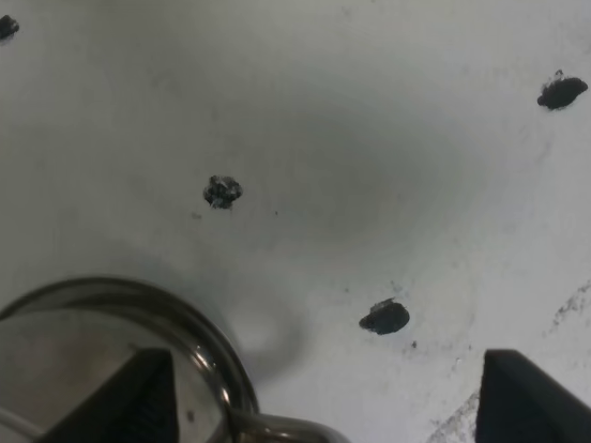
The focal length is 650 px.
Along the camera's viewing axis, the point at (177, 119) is 19.8 cm out.
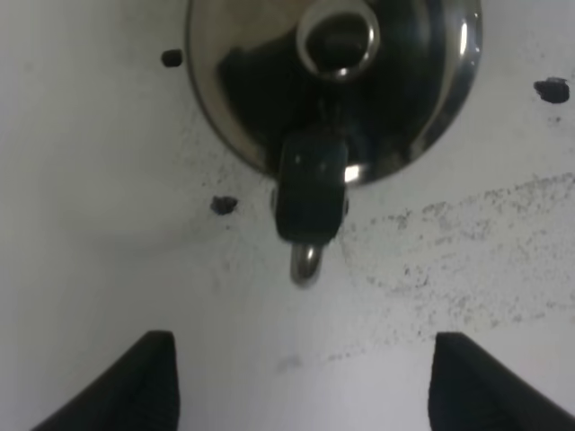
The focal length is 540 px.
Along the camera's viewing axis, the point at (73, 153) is 23.8 cm out.
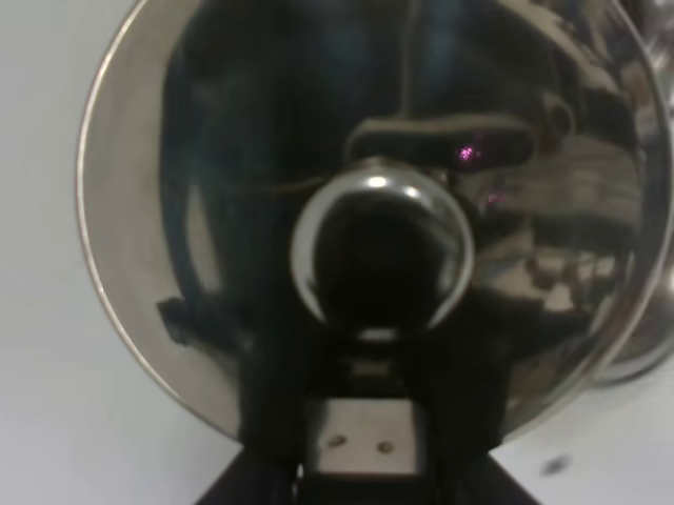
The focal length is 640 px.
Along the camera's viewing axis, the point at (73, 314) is 40.5 cm out.
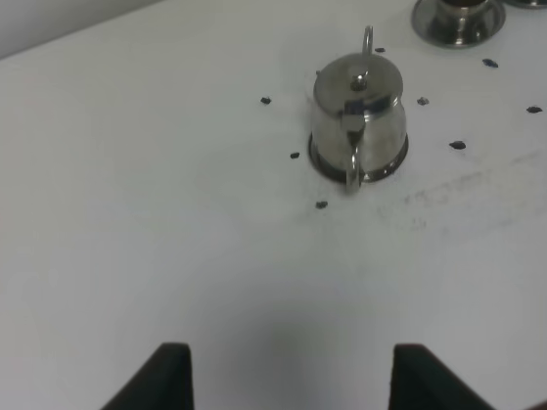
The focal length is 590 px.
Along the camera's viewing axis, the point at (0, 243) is 57.2 cm out.
